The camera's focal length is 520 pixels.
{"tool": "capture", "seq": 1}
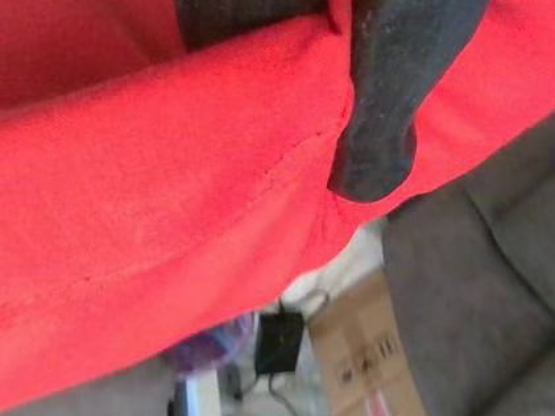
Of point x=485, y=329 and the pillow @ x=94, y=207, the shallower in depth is the pillow @ x=94, y=207.
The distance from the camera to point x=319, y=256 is 123 millimeters.
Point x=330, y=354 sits 1148 millimeters from the camera.
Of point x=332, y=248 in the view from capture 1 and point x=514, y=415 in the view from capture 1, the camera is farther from point x=514, y=415 in the view from capture 1.
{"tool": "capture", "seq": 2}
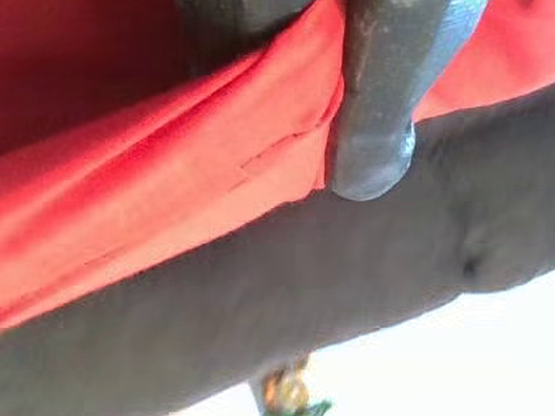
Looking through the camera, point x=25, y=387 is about 587 millimeters away.
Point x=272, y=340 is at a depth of 631 millimeters.
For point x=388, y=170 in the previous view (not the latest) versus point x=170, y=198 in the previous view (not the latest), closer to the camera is point x=170, y=198 in the previous view (not the latest).
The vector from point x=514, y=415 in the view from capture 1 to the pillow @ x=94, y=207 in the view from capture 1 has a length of 714 millimeters.
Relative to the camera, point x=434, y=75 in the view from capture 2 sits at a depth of 61 millimeters.
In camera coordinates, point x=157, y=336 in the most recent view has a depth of 606 millimeters.
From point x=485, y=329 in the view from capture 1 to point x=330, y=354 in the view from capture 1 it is 447 millimeters.
